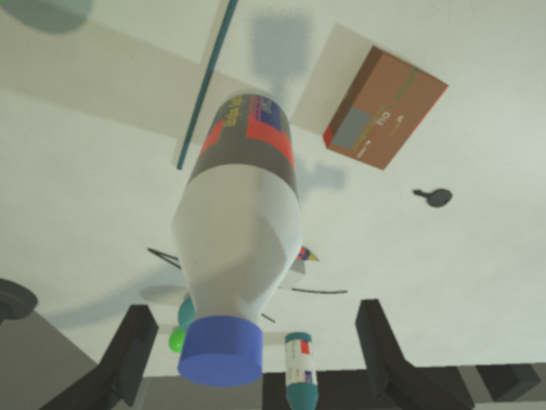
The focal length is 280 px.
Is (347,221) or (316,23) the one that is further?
(347,221)

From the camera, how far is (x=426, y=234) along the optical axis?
0.35m

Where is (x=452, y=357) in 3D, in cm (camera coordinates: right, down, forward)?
(37.9, 32.2, 58.6)

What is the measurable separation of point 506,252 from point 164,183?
1.468 ft

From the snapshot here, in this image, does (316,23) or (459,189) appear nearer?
(316,23)

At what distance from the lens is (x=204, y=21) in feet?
0.68

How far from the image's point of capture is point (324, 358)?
588 millimetres

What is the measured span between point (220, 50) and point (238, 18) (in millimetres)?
26

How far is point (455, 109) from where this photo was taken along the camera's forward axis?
0.25 m

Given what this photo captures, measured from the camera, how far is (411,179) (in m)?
0.30

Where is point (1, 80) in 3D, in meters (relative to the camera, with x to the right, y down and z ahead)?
(-0.228, -0.104, 0.234)

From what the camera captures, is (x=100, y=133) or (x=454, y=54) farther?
(x=100, y=133)

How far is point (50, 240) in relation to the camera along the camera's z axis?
0.36 meters

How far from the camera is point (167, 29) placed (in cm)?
21.1

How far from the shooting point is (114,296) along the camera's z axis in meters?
0.44

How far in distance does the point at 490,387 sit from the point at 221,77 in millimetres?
1693

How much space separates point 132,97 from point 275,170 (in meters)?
0.17
